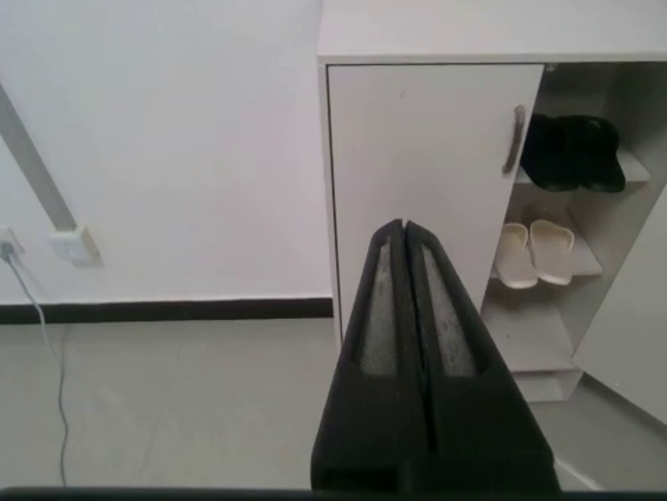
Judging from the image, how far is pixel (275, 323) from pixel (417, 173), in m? 0.645
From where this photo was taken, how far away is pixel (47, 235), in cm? 92.0
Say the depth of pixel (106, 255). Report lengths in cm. 95.8
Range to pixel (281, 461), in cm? 84.4
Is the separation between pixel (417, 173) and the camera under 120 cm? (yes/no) Yes
